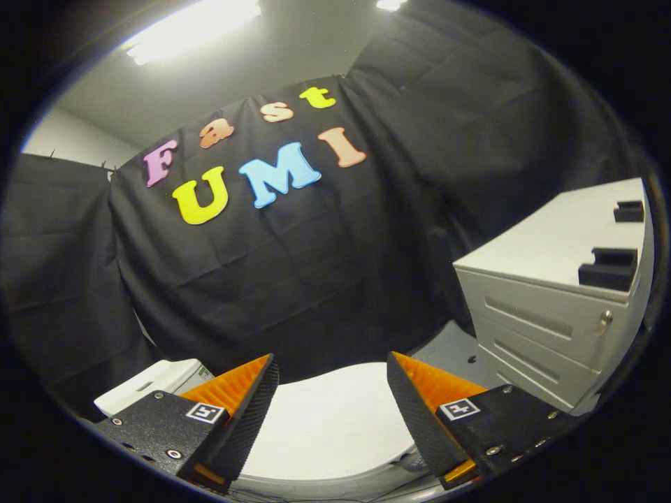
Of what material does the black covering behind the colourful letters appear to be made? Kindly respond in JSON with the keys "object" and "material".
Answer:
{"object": "black covering", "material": "fabric"}
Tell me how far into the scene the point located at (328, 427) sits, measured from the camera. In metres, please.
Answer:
About 0.311 metres
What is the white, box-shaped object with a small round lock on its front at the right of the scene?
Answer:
It is a cabinet with drawers.
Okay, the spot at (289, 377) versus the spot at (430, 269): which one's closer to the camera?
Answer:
The spot at (289, 377)
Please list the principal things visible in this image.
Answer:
Gripper fingers, colourful letters, dark curtains, drawer cabinet, white surface, ceiling lights
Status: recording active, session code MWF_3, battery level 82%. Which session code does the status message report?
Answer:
MWF_3
